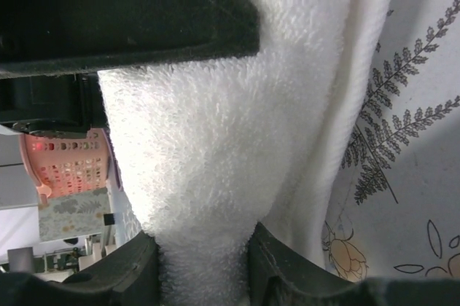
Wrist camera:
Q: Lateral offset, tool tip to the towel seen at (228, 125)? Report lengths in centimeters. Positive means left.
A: -0.7
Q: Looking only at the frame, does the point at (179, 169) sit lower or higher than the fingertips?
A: higher
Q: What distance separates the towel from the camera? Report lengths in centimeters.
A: 9.7
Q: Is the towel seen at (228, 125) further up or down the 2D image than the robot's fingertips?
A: up
